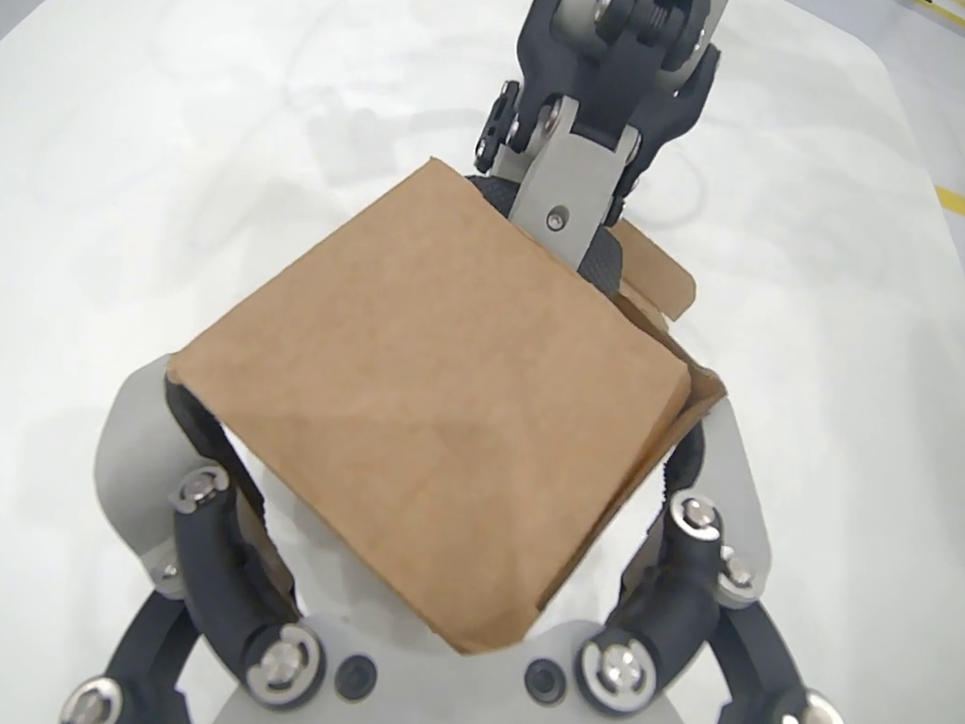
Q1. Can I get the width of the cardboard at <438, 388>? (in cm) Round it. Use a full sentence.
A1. The span of the cardboard at <438, 388> from edge to edge is 8 centimetres.

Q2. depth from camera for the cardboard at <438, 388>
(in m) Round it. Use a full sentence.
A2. The range from the camera to the cardboard at <438, 388> is 0.09 metres.

